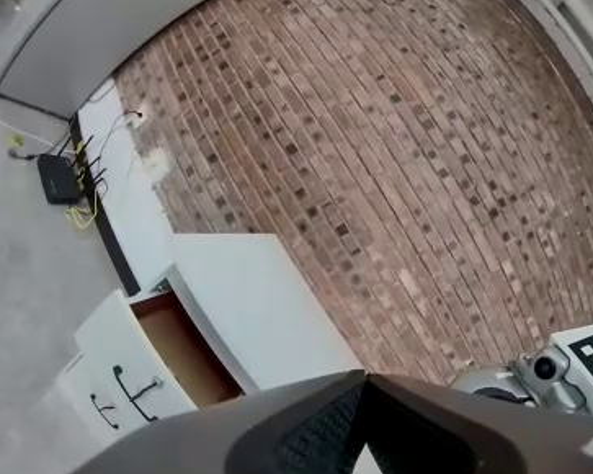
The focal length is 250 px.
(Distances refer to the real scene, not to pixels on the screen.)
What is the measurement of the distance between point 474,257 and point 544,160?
2.017 ft

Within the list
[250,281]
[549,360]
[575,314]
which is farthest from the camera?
[575,314]

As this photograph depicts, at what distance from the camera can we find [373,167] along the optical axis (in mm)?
930

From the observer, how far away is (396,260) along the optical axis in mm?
913

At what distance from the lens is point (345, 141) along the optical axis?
0.954 meters

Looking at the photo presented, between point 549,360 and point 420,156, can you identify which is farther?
point 420,156

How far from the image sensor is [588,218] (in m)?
0.688

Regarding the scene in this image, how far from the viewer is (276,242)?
38.73 inches

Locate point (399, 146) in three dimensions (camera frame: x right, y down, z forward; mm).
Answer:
(399, -376, 907)

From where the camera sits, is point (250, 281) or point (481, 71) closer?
point (250, 281)

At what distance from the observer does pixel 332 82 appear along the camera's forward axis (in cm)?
96.6

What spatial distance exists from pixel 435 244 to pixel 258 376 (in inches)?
31.96

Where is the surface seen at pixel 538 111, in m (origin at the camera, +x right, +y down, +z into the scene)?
(1.104, -0.651, 0.755)

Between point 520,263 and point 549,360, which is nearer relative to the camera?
point 549,360

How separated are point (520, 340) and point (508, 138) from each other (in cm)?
97.3

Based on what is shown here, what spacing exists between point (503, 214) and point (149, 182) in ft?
5.303

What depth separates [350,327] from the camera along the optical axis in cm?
95.6

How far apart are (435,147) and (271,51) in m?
0.856

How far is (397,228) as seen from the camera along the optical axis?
0.911m

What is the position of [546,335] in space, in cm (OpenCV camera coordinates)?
(119.1, 48.7, 74.6)

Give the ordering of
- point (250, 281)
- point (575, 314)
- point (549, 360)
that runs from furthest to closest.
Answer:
point (575, 314) > point (250, 281) > point (549, 360)

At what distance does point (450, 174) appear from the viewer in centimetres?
86.2

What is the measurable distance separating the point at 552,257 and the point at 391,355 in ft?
2.996
